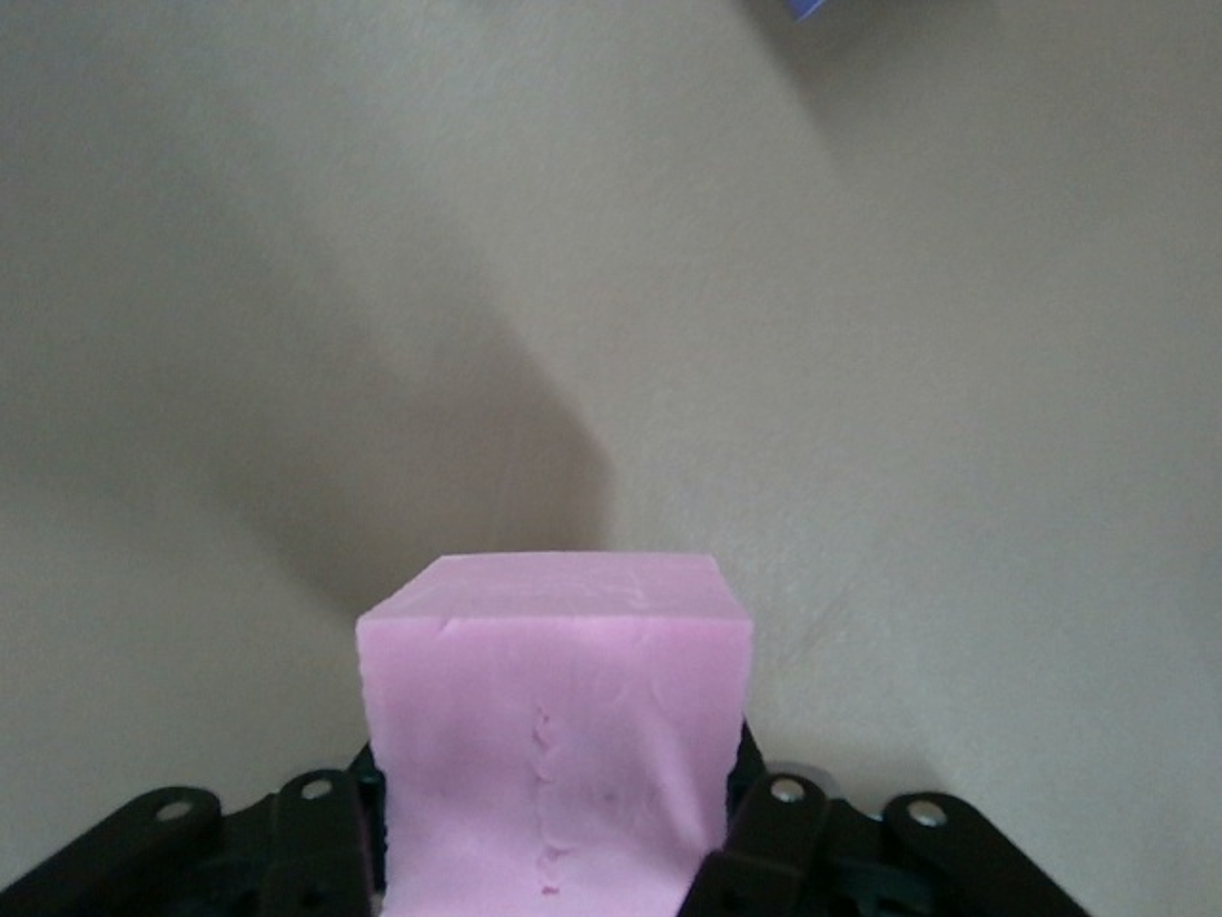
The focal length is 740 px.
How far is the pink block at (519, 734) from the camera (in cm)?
11.9
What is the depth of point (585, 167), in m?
0.20
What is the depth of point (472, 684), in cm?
11.7
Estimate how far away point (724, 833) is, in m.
0.12
